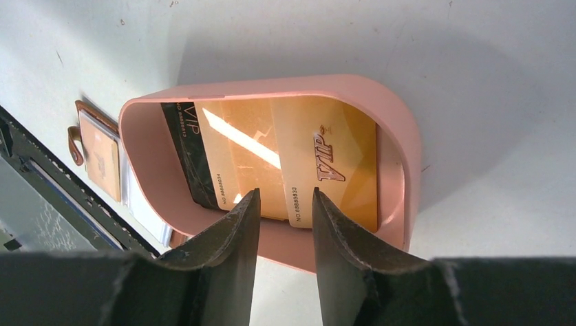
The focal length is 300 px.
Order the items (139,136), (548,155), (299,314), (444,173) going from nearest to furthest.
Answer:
1. (548,155)
2. (444,173)
3. (139,136)
4. (299,314)

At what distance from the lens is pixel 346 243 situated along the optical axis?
8.1cm

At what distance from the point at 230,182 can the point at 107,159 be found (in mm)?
176

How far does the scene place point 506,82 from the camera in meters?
0.12

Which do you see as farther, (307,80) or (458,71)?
(307,80)

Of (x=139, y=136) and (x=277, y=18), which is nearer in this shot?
(x=277, y=18)

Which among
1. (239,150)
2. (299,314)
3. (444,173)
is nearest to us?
(444,173)

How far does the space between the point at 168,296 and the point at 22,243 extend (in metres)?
0.97

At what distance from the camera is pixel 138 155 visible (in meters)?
0.21

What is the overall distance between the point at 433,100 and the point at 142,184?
0.20m

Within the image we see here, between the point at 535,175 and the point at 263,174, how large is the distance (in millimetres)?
135

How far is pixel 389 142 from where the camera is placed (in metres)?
0.15

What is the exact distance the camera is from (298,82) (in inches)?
5.83

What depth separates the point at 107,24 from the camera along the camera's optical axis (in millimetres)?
226

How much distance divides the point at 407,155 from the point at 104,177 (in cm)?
31.9

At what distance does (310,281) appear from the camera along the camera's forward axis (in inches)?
9.37

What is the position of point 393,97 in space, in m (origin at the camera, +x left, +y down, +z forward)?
(-0.049, -0.031, 0.138)

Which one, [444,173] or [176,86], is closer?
[444,173]

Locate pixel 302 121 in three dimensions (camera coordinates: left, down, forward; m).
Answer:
(-0.007, -0.022, 0.154)

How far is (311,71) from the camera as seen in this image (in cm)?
15.9

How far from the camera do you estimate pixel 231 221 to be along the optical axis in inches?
3.93

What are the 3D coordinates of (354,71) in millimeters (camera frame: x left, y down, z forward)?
(-33, -46, 148)
